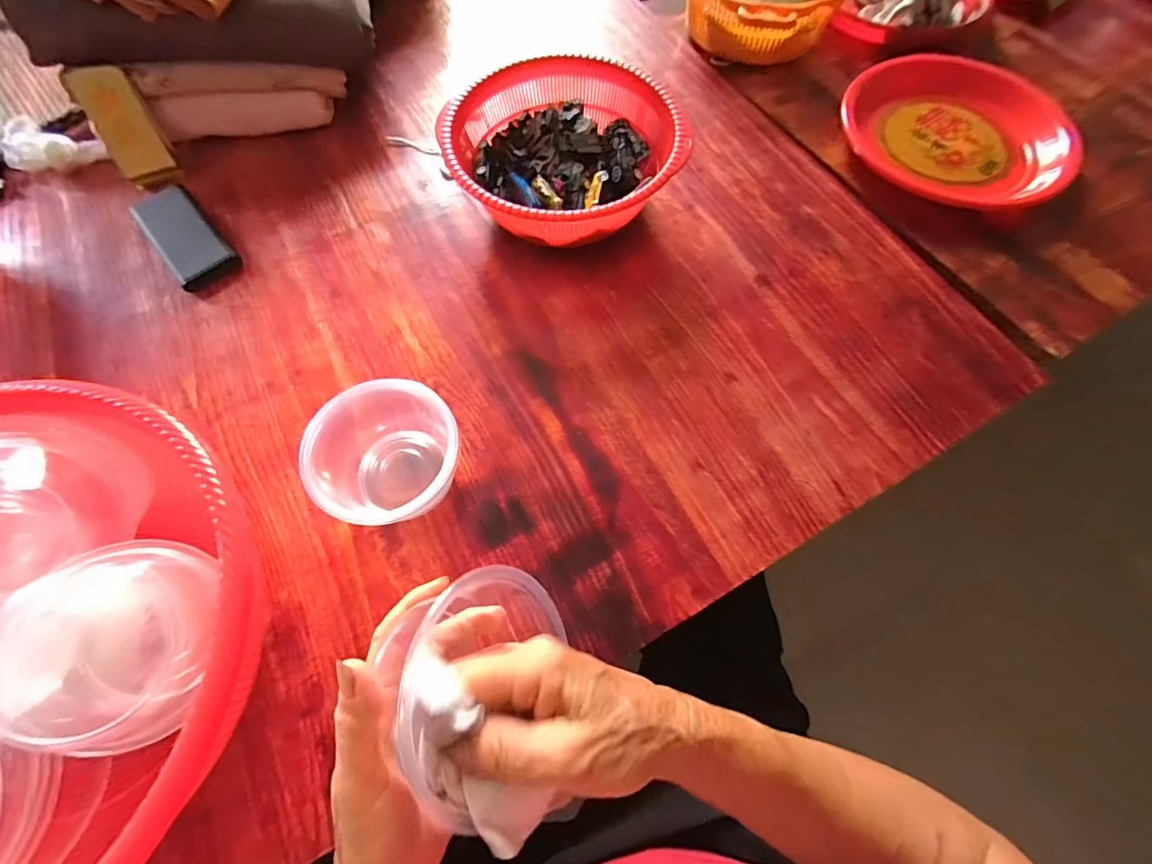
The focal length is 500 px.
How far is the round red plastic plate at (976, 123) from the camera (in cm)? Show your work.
Opposite edges: (841, 99), (1081, 168)
Real size ≈ 29.8 cm
Apparent size = √((1081 - 841)² + (168 - 99)²) = 250 px
Distance from the camera = focal length × real size / apparent size = 500 × 29.8 / 250 = 59.6 cm
